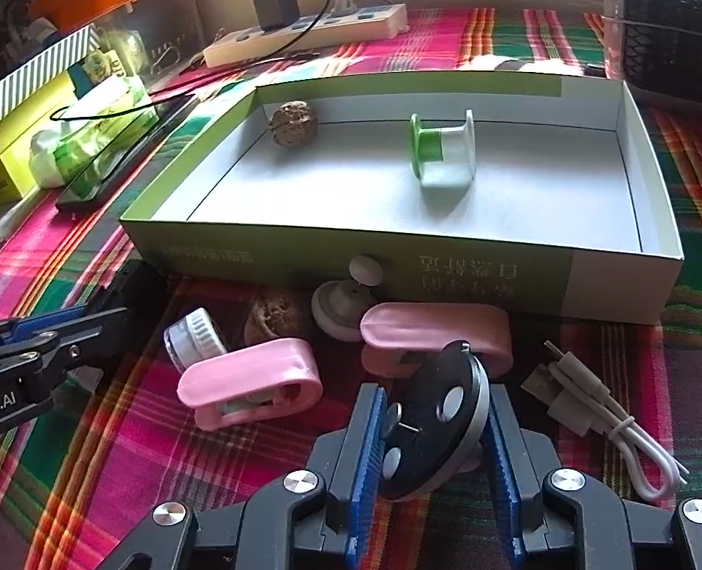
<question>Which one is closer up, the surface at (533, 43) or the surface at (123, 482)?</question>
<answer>The surface at (123, 482)</answer>
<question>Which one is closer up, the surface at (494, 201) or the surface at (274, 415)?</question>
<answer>The surface at (274, 415)</answer>
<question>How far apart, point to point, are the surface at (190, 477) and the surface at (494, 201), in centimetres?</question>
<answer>17.4 centimeters</answer>
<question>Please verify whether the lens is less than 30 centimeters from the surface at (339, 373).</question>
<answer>Yes</answer>
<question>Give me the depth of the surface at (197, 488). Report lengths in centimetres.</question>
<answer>13.7 centimeters</answer>
